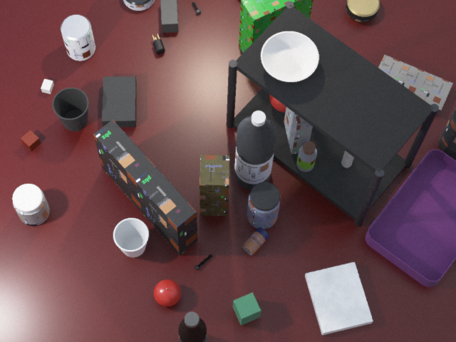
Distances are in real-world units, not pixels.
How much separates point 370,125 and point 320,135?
12.70 inches

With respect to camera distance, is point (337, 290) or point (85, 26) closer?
point (337, 290)

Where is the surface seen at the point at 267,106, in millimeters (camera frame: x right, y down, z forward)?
(98, -160, 2382)

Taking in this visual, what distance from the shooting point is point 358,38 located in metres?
2.48

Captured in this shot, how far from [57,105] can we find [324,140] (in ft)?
2.15

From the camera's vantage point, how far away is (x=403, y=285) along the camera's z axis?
2225 millimetres

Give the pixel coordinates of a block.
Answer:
(169,16)

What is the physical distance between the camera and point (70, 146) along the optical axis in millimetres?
2346

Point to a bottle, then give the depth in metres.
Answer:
(254, 149), 2.095 metres

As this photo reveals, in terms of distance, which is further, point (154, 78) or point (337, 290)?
point (154, 78)

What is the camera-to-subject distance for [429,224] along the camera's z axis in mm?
2282

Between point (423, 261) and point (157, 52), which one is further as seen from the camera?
point (157, 52)

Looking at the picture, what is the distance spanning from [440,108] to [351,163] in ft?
0.91

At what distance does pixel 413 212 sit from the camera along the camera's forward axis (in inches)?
90.25

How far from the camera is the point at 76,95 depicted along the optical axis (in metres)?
2.33

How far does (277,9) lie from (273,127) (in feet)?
1.08

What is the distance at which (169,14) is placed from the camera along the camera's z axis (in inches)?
96.41

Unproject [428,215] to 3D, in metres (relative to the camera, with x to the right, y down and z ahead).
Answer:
(0.479, 0.106, 2.290)

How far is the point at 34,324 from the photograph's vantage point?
85.55 inches
